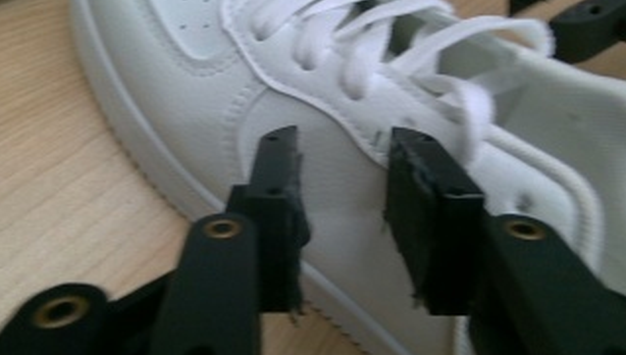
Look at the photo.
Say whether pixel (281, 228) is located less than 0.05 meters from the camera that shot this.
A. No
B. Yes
A
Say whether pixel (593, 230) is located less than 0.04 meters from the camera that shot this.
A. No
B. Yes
A
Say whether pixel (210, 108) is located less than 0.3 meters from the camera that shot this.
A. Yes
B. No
A
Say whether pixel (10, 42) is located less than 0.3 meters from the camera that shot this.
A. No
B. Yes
B
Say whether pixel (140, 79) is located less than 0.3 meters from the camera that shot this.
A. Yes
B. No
A
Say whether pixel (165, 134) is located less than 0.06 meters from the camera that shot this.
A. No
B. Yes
A
